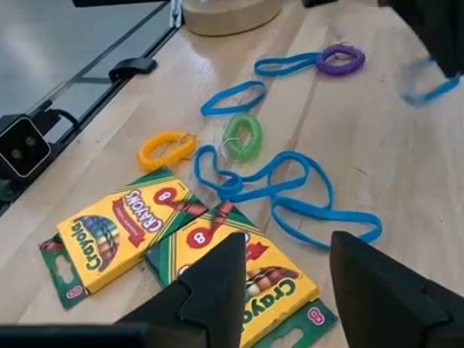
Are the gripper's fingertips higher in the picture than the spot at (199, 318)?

Yes.

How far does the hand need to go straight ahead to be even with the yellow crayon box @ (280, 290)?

9.0 cm.

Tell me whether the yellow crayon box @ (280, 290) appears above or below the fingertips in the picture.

Below.

